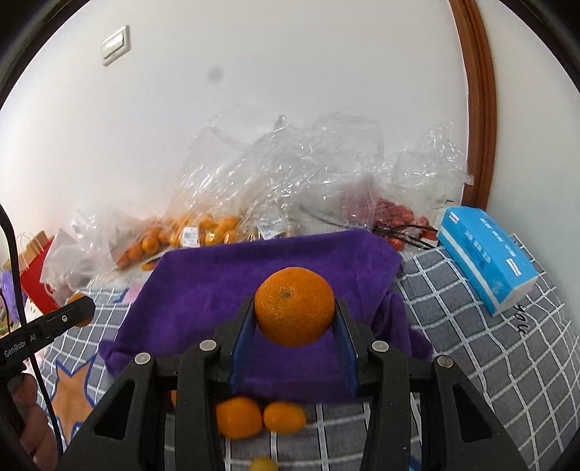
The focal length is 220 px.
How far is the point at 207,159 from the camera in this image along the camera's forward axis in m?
0.34

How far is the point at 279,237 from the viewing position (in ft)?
1.06

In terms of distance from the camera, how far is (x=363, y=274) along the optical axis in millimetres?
263

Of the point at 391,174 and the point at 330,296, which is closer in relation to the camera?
the point at 330,296

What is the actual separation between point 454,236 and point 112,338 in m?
0.52

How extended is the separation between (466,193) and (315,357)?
0.53 m

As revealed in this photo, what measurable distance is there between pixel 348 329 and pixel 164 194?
50.3 cm

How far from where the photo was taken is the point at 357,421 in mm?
143

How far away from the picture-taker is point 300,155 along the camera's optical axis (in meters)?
0.28

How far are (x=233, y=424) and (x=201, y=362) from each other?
122mm

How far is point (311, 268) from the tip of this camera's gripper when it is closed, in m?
0.18

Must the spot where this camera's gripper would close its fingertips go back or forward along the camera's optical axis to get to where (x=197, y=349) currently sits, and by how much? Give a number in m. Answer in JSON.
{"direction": "back", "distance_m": 0.058}

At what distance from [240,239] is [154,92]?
0.37m

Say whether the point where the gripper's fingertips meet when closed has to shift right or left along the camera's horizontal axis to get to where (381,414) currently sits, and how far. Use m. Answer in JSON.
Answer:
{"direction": "right", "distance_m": 0.023}

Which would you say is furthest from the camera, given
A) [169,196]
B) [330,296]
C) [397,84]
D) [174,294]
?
[169,196]

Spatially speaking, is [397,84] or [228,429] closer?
[228,429]

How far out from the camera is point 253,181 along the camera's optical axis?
36.3cm

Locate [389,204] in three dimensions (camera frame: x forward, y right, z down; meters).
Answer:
(0.364, 0.168, -0.075)

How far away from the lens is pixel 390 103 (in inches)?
13.56

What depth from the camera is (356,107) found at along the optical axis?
1.160 feet

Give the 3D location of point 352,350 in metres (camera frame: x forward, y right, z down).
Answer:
(0.076, 0.022, 0.039)

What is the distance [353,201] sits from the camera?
0.998ft

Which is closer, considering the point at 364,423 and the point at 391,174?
the point at 364,423

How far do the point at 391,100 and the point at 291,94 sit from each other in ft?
0.64

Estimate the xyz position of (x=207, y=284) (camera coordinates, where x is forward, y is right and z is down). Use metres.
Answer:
(0.309, -0.127, 0.056)

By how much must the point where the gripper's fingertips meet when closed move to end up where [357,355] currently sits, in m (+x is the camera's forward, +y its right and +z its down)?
(-0.058, 0.021, 0.002)

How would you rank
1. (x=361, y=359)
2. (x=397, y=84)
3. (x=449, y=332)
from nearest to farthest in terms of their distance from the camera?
1. (x=361, y=359)
2. (x=449, y=332)
3. (x=397, y=84)
